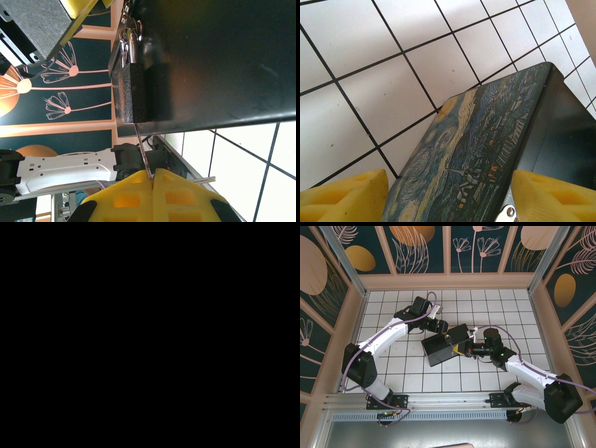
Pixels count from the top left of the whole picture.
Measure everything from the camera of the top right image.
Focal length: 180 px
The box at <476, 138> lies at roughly 14.8cm from the camera.
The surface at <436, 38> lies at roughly 30.0cm from the camera.
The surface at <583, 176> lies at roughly 13.9cm from the camera.
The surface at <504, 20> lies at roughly 37.7cm from the camera.
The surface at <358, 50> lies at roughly 24.4cm from the camera.
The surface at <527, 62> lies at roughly 39.1cm from the camera.
